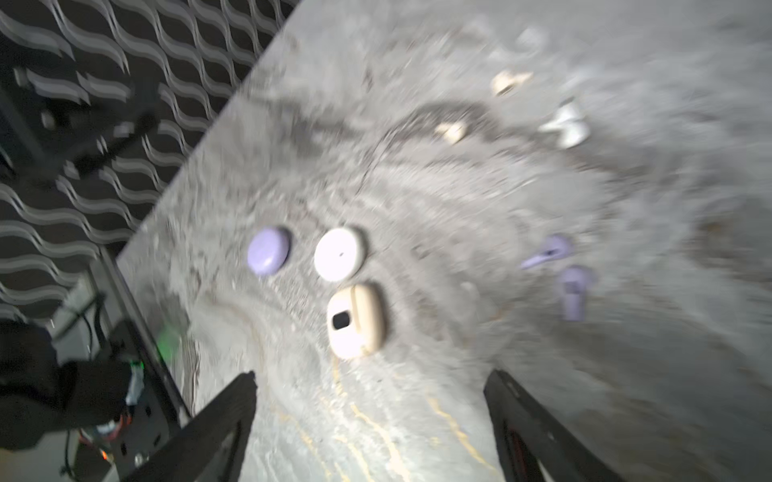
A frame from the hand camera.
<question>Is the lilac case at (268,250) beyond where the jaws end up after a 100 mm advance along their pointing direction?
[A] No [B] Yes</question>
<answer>[B] Yes</answer>
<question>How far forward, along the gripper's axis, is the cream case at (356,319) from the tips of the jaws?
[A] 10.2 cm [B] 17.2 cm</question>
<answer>[A] 10.2 cm</answer>
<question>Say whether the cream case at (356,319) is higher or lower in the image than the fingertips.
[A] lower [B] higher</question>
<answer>[B] higher</answer>
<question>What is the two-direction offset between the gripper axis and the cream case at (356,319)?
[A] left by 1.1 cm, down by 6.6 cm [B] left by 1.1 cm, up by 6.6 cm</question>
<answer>[A] left by 1.1 cm, down by 6.6 cm</answer>
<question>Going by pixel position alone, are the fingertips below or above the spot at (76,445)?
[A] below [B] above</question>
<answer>[B] above</answer>
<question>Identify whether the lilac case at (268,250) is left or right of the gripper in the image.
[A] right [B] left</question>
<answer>[B] left</answer>
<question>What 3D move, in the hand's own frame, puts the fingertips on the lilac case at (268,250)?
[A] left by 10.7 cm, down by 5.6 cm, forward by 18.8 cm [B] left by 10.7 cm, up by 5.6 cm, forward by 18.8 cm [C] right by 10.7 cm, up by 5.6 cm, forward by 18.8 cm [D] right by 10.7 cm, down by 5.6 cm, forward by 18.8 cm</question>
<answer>[A] left by 10.7 cm, down by 5.6 cm, forward by 18.8 cm</answer>
